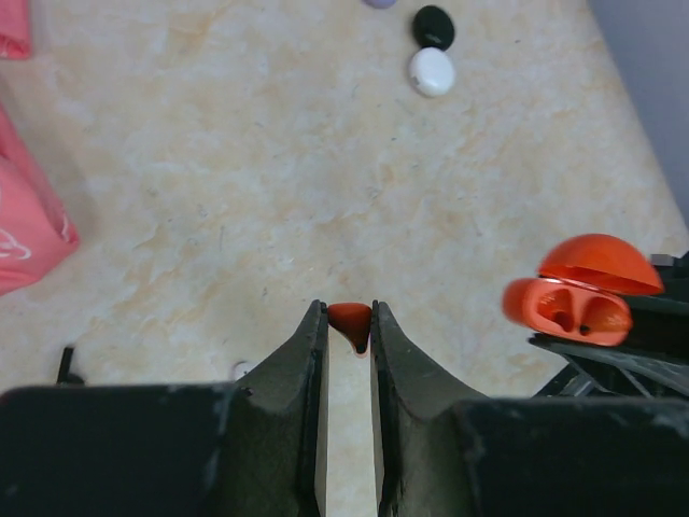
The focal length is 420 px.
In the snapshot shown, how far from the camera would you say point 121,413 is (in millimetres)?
34

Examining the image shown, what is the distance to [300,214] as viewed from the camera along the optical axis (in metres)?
0.36

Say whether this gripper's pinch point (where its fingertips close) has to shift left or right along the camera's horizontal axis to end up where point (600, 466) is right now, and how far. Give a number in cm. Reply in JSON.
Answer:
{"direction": "right", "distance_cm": 1.8}

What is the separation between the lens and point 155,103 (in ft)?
1.07

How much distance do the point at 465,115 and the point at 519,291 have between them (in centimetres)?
34.5

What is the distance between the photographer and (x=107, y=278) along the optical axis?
297 millimetres

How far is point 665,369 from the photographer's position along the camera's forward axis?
0.17 metres

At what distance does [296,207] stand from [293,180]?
0.94 inches

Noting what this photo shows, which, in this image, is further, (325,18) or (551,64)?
(551,64)

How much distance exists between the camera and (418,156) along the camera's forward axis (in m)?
0.42

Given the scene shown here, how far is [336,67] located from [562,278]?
1.057 ft

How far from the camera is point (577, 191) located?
1.691 feet

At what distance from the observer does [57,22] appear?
0.30 metres

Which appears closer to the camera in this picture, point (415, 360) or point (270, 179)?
point (415, 360)

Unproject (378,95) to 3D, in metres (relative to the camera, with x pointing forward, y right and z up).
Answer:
(0.413, 0.028, 0.161)

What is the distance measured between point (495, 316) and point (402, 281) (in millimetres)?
117

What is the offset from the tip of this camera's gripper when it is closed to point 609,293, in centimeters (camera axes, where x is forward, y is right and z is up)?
(1.0, 9.9, 0.6)

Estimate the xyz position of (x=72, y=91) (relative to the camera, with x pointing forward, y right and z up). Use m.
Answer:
(0.303, -0.202, 0.122)

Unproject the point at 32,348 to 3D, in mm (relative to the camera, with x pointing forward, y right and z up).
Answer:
(274, -209, -59)

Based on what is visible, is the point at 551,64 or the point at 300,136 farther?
the point at 551,64

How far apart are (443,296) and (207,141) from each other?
256mm

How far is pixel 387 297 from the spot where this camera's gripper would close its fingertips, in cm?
24.1

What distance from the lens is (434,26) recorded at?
0.43m

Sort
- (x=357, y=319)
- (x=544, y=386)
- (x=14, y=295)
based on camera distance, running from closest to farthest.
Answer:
(x=357, y=319), (x=14, y=295), (x=544, y=386)

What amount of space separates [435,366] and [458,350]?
340mm

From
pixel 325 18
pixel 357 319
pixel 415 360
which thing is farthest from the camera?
pixel 325 18

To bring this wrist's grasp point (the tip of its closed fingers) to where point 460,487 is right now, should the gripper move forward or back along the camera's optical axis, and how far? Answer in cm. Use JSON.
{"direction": "back", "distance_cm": 11.4}
